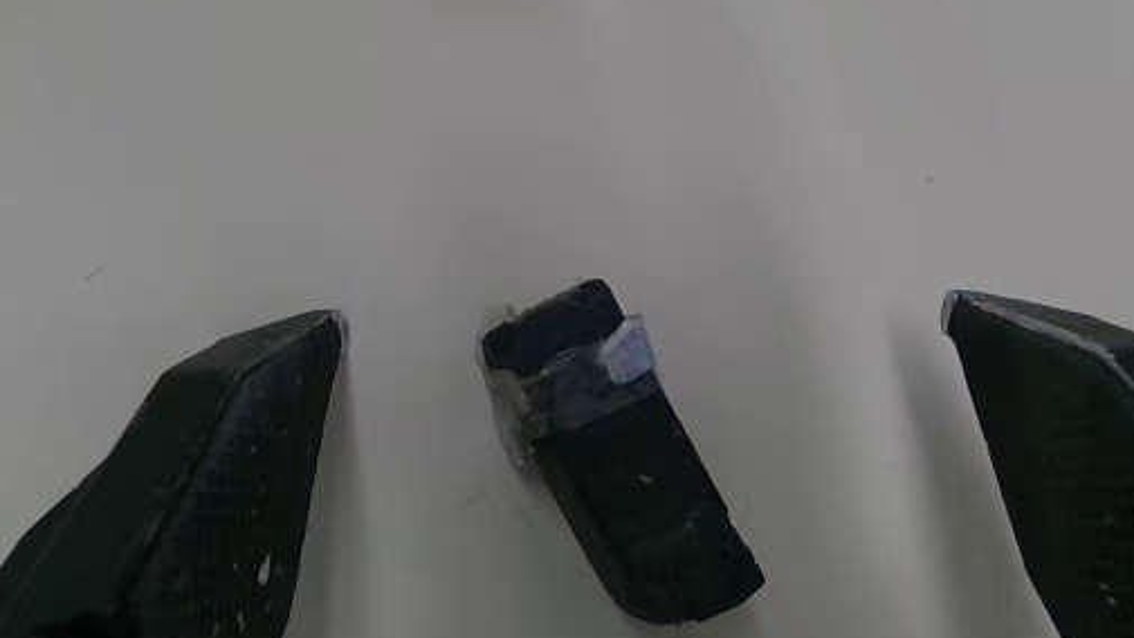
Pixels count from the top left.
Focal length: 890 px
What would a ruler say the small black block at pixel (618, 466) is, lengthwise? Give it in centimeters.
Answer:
About 3.9 cm.
